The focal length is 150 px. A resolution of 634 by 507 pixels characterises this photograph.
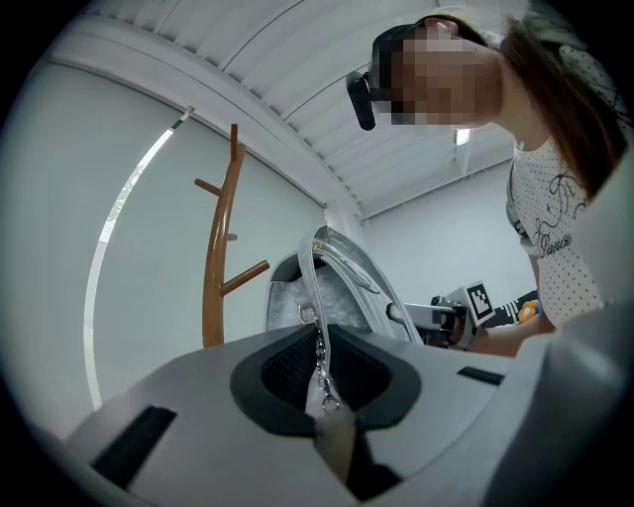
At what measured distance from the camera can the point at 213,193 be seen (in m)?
0.270

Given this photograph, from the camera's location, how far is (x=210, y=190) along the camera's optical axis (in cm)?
26.8

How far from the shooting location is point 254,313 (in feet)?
2.331

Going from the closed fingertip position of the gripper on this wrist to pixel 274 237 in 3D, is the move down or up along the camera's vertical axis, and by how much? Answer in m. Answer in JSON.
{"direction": "up", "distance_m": 0.162}

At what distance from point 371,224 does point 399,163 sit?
1.093 m

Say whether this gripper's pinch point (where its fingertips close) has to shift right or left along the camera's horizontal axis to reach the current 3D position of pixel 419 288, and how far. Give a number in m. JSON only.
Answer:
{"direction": "right", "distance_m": 1.489}

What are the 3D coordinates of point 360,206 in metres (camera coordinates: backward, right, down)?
(-2.455, 0.711, -0.794)

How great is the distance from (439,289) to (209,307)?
253.7 cm

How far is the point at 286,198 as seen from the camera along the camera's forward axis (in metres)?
1.289

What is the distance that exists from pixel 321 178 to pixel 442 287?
222.4 cm

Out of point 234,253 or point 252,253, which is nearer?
point 234,253

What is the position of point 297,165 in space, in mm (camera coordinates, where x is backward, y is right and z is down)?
(-1354, -208, -863)

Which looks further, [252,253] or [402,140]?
[402,140]

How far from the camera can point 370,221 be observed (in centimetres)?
255.9

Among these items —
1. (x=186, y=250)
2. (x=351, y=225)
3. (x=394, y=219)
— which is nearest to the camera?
(x=186, y=250)

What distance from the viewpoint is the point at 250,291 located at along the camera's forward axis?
2.404 ft

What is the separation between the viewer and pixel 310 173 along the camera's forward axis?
1.491 meters

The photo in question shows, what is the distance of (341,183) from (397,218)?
115.1cm

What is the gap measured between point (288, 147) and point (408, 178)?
189.6 cm

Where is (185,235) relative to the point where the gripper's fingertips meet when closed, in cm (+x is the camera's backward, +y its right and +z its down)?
(-42.5, -60.0, -13.1)

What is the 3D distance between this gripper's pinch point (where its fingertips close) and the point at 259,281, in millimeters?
782

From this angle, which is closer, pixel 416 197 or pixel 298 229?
pixel 298 229

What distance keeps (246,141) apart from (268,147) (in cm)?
20.4

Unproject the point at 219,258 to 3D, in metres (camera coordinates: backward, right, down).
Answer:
(-0.224, -0.167, 0.011)

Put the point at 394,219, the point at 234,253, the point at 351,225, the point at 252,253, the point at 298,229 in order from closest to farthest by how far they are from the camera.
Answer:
the point at 234,253 < the point at 252,253 < the point at 298,229 < the point at 351,225 < the point at 394,219

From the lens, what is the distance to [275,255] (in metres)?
0.976

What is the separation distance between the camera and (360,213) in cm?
241.2
